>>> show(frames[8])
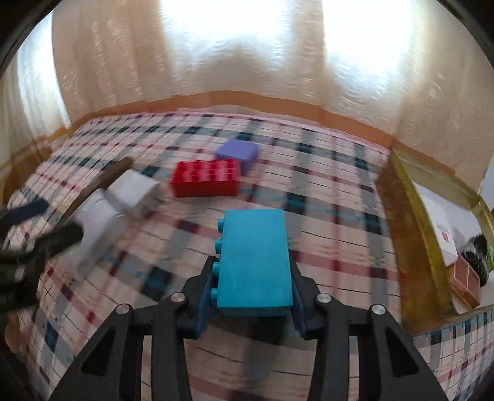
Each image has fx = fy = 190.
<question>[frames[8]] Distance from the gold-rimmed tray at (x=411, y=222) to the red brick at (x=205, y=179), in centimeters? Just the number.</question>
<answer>18.6</answer>
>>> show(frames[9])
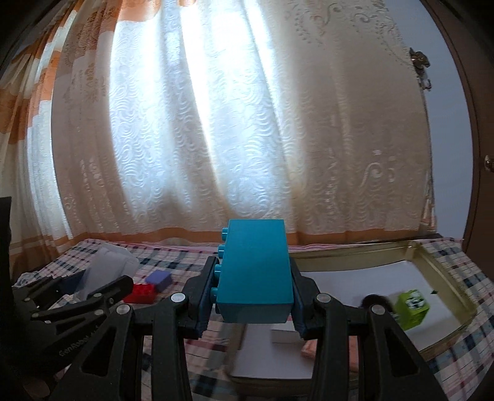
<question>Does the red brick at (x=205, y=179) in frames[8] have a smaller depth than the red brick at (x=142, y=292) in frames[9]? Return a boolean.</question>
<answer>True</answer>
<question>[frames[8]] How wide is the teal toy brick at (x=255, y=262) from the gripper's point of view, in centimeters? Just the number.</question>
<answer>4.1</answer>
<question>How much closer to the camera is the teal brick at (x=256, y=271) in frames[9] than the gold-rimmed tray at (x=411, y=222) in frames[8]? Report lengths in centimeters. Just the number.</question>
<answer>2.0</answer>
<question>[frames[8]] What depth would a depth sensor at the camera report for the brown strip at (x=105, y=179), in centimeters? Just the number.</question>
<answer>15.1</answer>
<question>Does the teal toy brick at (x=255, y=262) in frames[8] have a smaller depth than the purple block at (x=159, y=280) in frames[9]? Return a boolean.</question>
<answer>True</answer>
